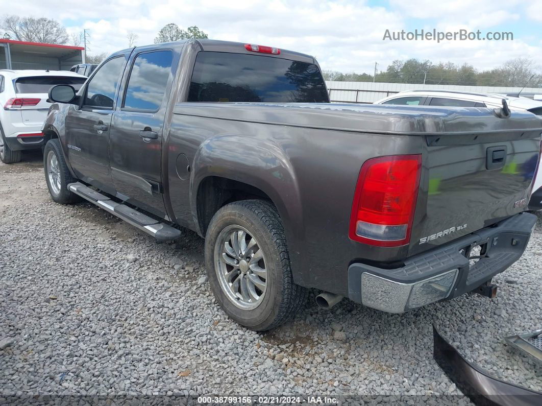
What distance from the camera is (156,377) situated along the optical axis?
2.44 m

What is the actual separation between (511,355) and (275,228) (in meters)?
1.77

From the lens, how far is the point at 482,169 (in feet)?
7.88

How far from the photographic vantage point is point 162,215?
12.0ft

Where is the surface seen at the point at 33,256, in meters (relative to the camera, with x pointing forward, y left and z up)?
(4.03, 2.32, -0.52)

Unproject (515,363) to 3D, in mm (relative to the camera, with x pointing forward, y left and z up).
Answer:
(2621, -1553, -1023)

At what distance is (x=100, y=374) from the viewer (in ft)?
8.05

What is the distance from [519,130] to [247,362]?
2.24 meters

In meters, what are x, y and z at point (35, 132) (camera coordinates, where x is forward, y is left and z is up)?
(8.08, 4.62, 1.39)

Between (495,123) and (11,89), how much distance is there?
28.4 ft

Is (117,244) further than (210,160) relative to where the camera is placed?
Yes

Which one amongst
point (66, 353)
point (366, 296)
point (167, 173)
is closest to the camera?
point (366, 296)

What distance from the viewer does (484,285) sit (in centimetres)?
294

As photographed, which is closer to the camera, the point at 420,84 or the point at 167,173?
the point at 167,173

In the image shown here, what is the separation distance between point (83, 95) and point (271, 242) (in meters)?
3.38

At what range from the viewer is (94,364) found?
99.7 inches

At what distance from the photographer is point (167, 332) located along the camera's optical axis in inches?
113

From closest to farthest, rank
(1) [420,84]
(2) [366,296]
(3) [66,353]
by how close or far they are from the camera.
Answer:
(2) [366,296] → (3) [66,353] → (1) [420,84]

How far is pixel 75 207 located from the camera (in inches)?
221

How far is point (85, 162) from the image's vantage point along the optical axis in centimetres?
462

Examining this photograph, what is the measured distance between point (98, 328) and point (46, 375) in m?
0.49

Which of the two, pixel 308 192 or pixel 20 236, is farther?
pixel 20 236

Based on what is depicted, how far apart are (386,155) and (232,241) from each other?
136 centimetres
